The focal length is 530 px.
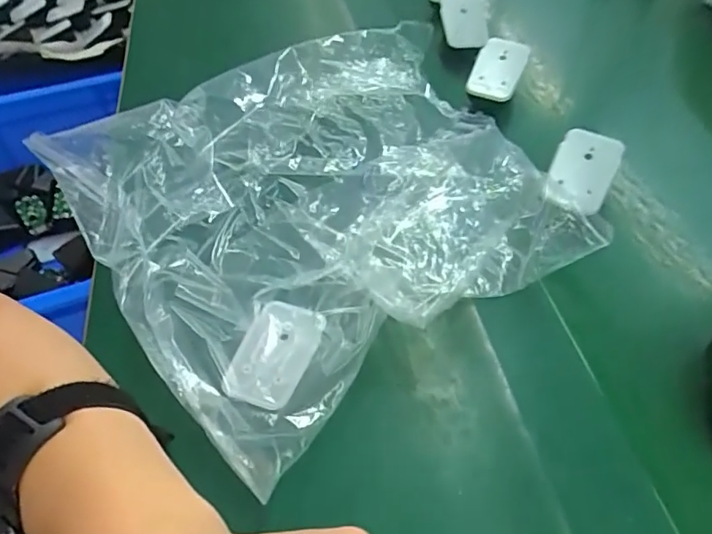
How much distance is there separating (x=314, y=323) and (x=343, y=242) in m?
0.068

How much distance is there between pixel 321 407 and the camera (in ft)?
0.902

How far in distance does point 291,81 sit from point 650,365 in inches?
13.06

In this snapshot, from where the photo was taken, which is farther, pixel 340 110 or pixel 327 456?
pixel 340 110

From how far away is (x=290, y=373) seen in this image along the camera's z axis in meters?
0.300

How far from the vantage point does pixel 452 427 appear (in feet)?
0.942

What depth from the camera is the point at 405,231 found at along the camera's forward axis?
0.374m

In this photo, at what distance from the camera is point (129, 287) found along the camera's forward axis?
348 mm

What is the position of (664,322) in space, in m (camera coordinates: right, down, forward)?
(0.201, 0.036, 0.342)

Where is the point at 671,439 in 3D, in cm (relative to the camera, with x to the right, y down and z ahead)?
(18.3, 10.0, 30.5)

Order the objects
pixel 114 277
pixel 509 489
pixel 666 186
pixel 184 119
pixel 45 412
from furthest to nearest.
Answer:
pixel 666 186 > pixel 184 119 > pixel 114 277 > pixel 509 489 > pixel 45 412

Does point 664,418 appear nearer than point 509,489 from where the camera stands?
No

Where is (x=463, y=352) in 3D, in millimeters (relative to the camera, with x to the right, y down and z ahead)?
(65, 52, 316)

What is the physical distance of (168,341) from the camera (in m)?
0.302

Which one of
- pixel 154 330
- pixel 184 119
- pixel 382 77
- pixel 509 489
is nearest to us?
pixel 509 489

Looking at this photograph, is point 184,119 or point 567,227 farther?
point 184,119

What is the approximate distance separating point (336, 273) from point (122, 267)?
14.0 cm

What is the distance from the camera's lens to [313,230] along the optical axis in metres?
0.377

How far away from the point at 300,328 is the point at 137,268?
0.117 metres

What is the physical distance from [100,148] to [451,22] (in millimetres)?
355

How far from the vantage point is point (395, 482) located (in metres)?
0.277

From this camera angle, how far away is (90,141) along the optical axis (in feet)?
1.163

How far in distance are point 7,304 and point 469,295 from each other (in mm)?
269
